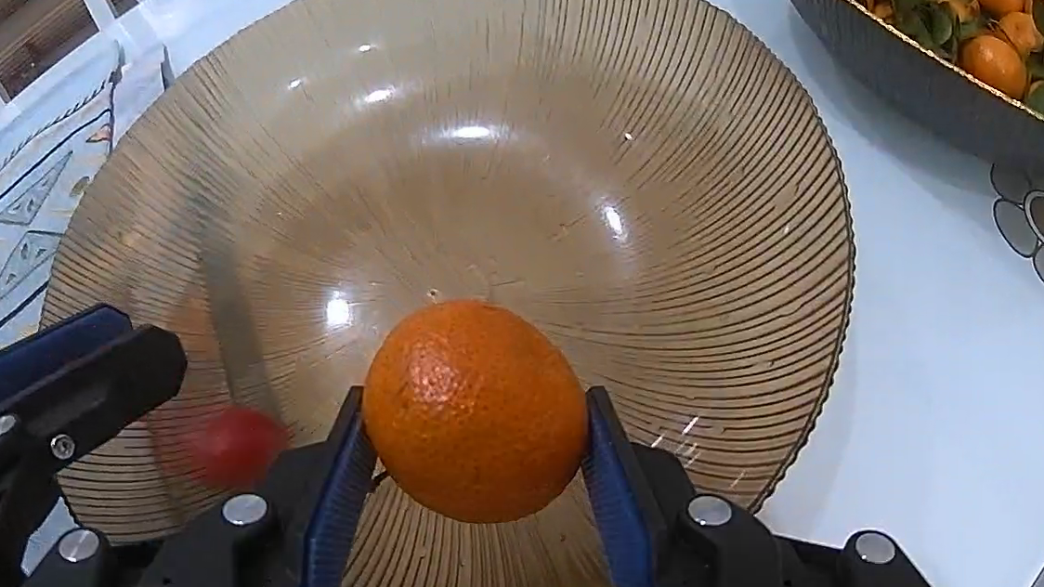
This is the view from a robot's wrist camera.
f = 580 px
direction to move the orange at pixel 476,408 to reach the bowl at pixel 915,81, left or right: right
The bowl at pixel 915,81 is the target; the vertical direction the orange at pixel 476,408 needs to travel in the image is up.
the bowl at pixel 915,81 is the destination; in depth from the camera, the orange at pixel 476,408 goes farther
